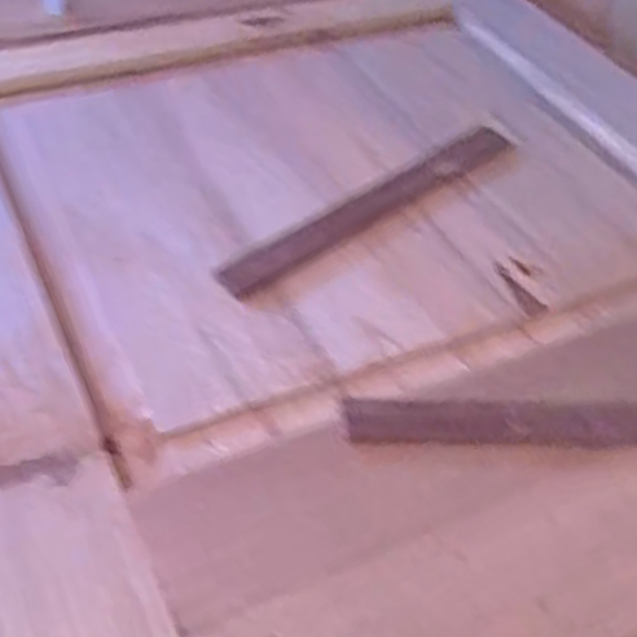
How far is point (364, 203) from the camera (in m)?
0.718
